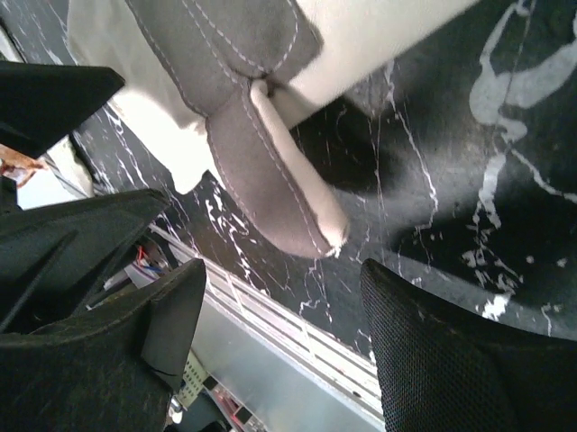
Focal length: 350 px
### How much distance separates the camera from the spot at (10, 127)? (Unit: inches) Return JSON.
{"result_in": 8}

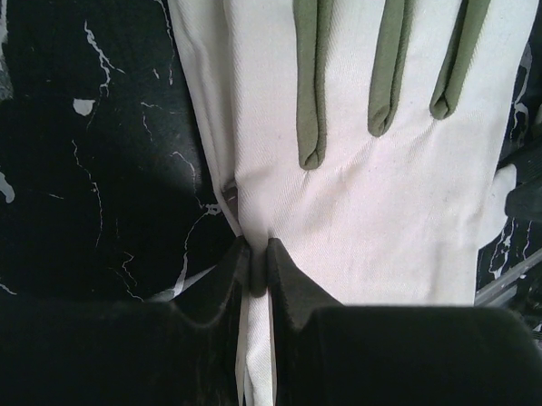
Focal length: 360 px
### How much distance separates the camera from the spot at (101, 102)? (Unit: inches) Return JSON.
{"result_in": 4}

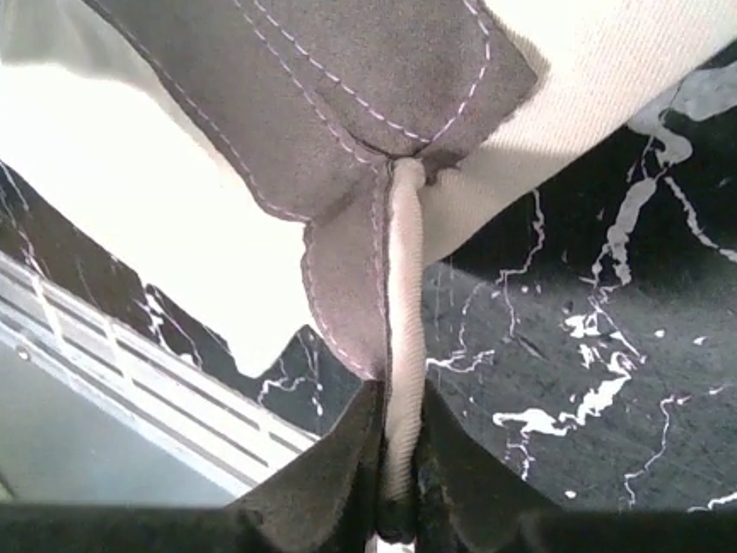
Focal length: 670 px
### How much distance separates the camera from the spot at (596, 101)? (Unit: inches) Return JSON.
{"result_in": 5}

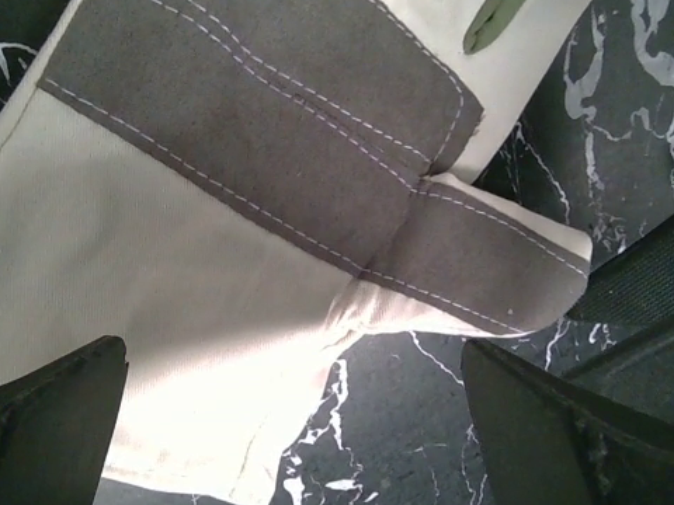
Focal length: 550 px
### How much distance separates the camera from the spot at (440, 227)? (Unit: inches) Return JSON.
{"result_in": 7}

